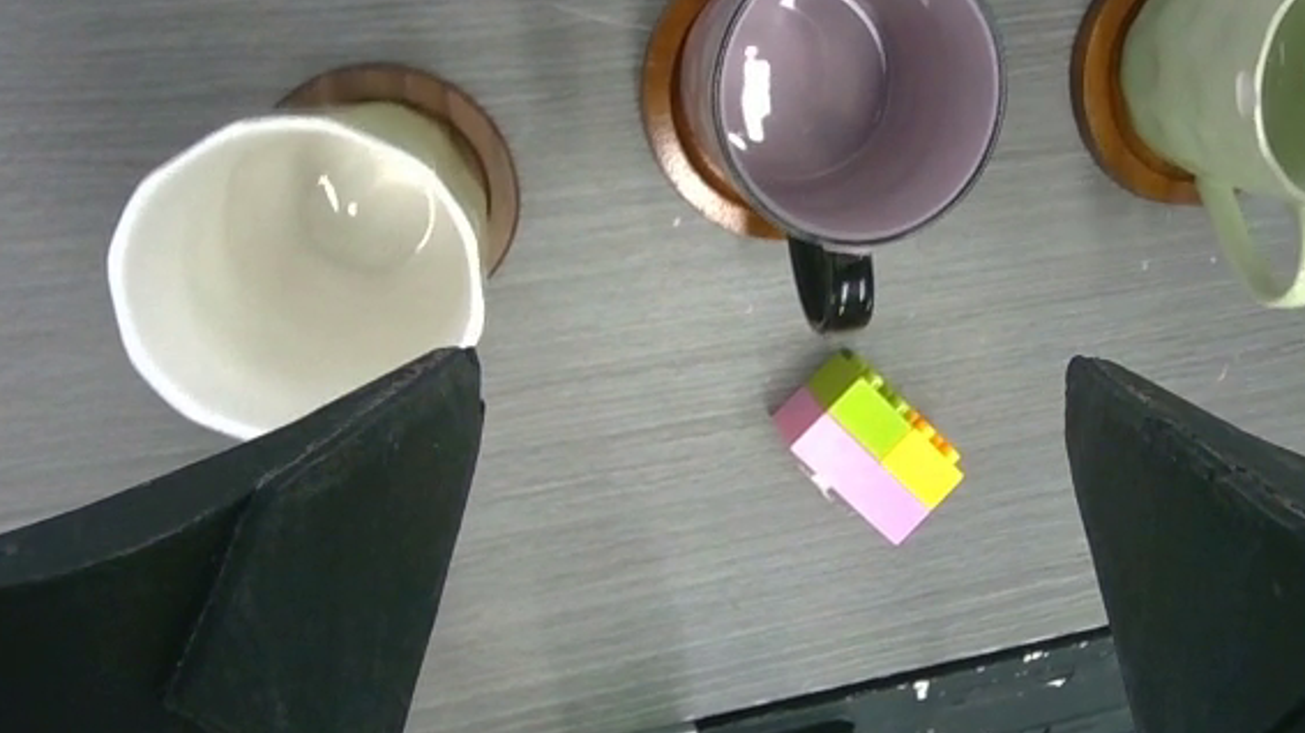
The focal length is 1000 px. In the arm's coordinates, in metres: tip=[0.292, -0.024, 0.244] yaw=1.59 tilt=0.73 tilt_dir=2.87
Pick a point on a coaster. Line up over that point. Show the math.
Coaster: pixel (1142, 171)
Spot straight below the gripper: (623, 186)
Error right in the image ≈ 0.210 m
Error up in the image ≈ 0.001 m
Image right, in the arm's axes = (cos(yaw), sin(yaw)) = (cos(1.59), sin(1.59)) = (-0.019, 1.000)
Image up, in the arm's axes = (-sin(yaw), cos(yaw)) = (-1.000, -0.019)
Move = error right × image right + error up × image up = 0.210 × (-0.019, 1.000) + 0.001 × (-1.000, -0.019) = (-0.005, 0.210) m
New position = tip + move = (0.292, -0.024) + (-0.005, 0.210) = (0.287, 0.186) m
Length of the move = √((-0.005)² + 0.210²) = 0.210 m
Lined up to begin with (within 0.02 m)? 0.210 ≥ 0.02, so no
